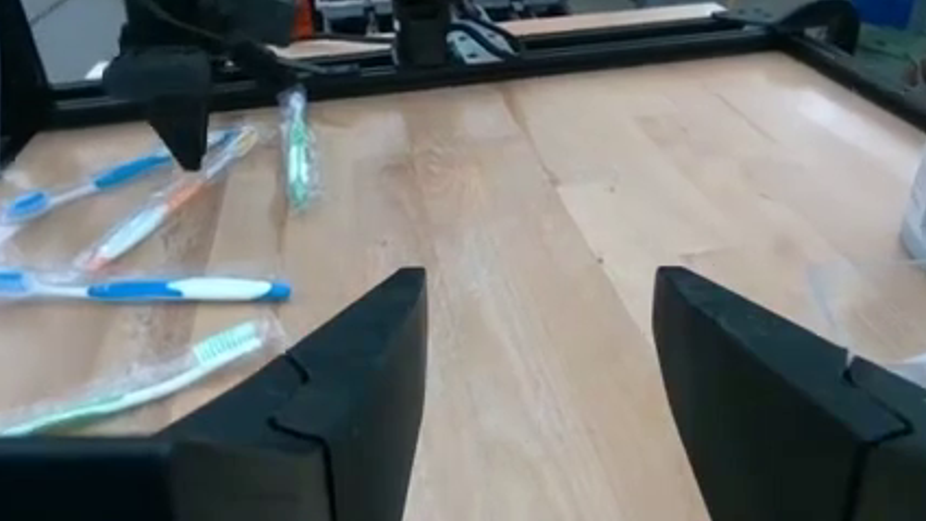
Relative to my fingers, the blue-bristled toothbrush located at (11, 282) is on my left.
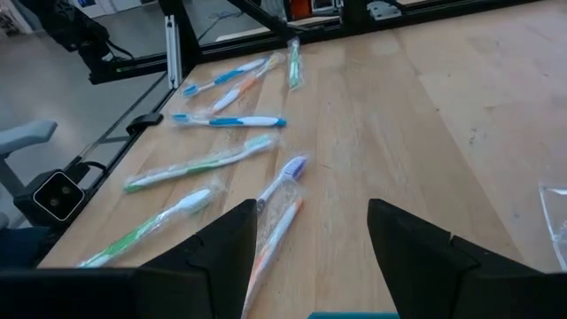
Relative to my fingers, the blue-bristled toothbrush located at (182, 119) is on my left.
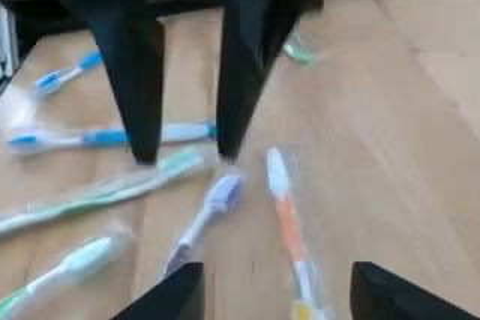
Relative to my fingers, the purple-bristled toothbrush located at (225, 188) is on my left.
